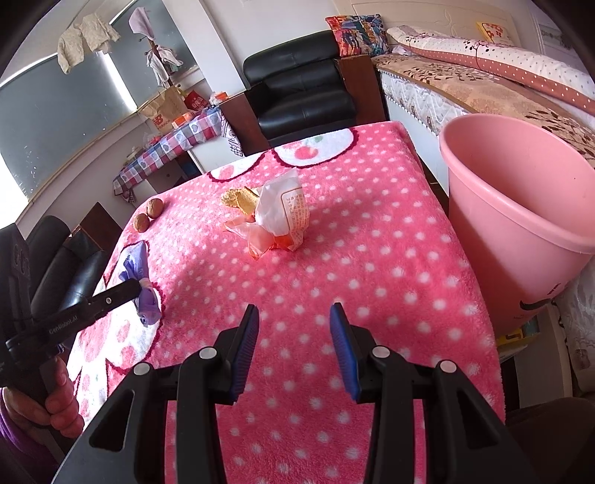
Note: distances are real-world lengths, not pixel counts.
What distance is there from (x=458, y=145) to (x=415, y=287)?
0.183 metres

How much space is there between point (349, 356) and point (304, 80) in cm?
171.9

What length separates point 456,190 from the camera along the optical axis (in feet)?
0.539

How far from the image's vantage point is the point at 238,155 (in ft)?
4.358

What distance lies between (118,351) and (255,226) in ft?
0.708

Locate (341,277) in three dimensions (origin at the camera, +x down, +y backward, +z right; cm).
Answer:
(1.7, -15.6, 3.1)

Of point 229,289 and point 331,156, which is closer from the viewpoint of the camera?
point 229,289

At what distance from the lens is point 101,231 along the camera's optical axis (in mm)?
864

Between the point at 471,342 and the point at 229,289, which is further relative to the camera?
the point at 229,289

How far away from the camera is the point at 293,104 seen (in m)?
1.130

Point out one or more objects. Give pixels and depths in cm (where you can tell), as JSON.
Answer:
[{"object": "wrapper", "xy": [283, 216], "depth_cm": 16.7}, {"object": "pink bin", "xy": [521, 209]}]

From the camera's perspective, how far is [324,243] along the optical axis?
0.601ft

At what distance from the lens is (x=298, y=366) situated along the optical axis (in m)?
0.126

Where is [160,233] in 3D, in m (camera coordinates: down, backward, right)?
(-0.030, -0.312, -0.210)

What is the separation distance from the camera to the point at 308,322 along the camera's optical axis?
0.472 ft

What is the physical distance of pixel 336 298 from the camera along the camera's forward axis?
14.8 centimetres

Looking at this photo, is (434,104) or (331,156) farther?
(434,104)

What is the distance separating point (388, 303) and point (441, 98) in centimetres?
64.4
